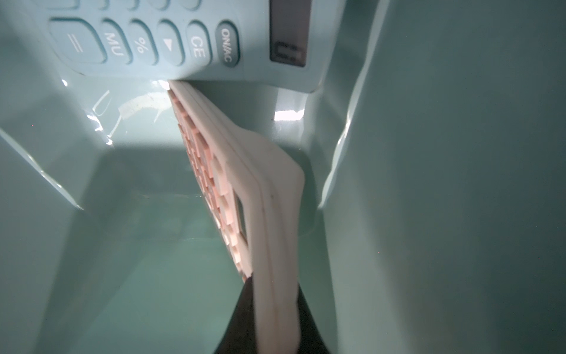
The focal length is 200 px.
The estimated depth of the blue calculator @ (183, 39) from the camera is nine centimetres.
The estimated depth of the point at (186, 132) from the camera is eleven centimetres.
The estimated depth of the point at (107, 91) from the camera is twelve centimetres.
The estimated depth of the point at (117, 63) from the camera is nine centimetres.
The estimated depth of the point at (283, 122) from the camera is fourteen centimetres.
The estimated depth of the point at (83, 215) from the camera is fifteen centimetres.
